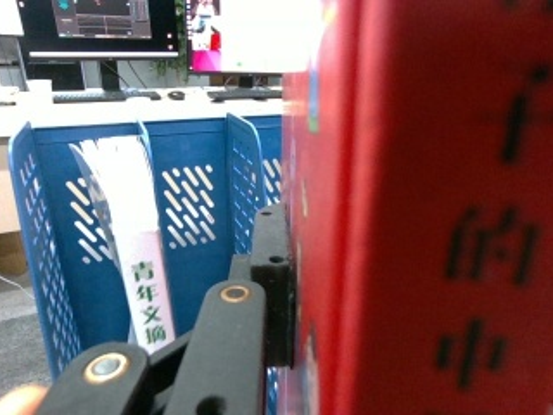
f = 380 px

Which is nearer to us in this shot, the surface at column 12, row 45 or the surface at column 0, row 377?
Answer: the surface at column 0, row 377
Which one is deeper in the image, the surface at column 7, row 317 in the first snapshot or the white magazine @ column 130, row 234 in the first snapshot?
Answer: the surface at column 7, row 317 in the first snapshot
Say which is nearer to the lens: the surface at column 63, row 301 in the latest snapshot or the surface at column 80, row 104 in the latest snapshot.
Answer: the surface at column 63, row 301 in the latest snapshot
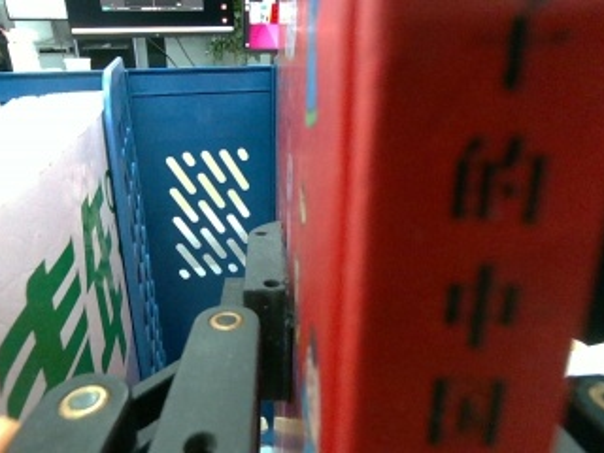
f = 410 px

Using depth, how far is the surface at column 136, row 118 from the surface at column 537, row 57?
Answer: about 217 mm
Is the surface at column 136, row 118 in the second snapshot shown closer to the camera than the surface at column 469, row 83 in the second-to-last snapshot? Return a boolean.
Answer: false
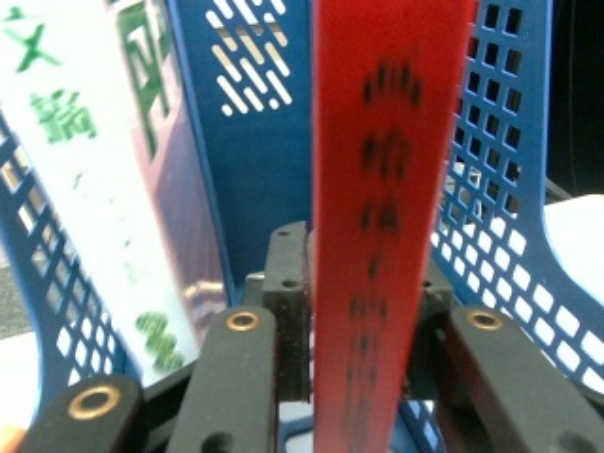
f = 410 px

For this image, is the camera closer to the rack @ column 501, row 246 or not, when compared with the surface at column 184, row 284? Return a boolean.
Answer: false
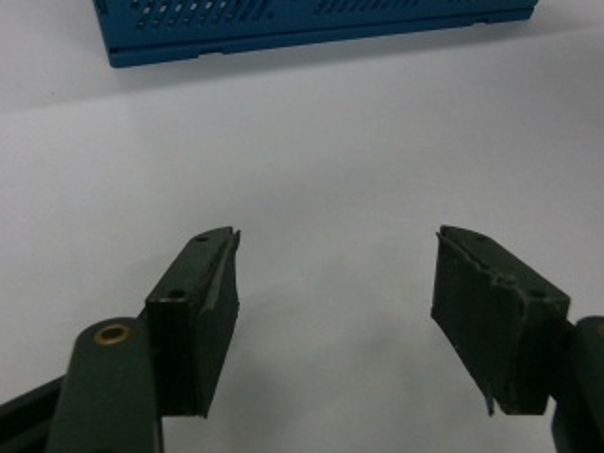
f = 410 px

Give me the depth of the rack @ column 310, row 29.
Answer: about 201 mm
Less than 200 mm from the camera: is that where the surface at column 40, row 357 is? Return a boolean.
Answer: true
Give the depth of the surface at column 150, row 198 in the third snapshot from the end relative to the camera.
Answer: about 238 mm
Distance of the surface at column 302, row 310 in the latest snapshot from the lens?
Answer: about 118 mm
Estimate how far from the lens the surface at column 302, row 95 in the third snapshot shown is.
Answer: about 285 mm
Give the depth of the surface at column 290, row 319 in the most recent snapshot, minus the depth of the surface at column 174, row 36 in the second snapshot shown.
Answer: -1434 mm
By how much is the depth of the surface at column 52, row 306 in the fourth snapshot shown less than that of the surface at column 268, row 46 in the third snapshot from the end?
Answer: 1559 mm
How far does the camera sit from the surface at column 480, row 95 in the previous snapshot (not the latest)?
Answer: about 241 mm
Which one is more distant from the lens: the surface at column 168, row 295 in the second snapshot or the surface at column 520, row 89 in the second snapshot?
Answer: the surface at column 168, row 295 in the second snapshot
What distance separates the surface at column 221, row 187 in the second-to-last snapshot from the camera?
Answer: about 304 mm
